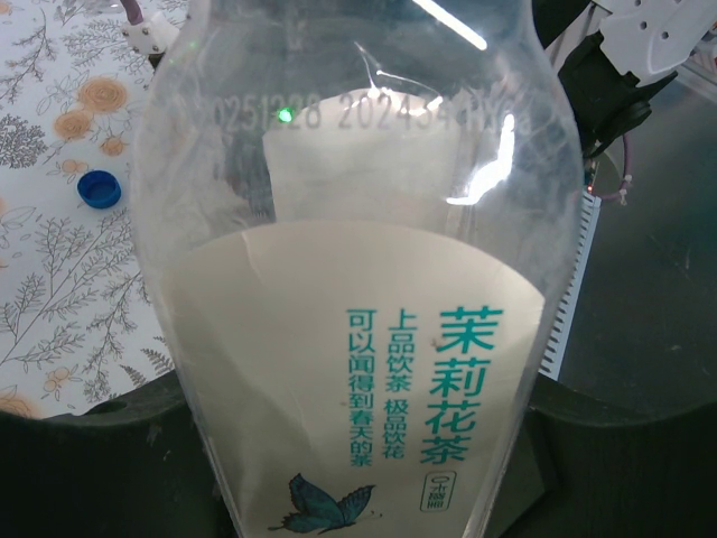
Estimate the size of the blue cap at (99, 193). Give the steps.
Actual span: about 3.3 cm
Endpoints: (99, 170), (99, 209)
Span in pixels = 209 - 170 = 39 px
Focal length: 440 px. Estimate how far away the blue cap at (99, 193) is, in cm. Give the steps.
Distance = focal length * actual span / span in pixels = 440 * 3.3 / 39 = 37.2 cm
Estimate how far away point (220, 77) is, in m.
0.06
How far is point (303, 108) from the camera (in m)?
0.05
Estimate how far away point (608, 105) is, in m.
0.39
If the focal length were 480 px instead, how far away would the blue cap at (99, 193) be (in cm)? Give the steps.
Distance = focal length * actual span / span in pixels = 480 * 3.3 / 39 = 40.6 cm
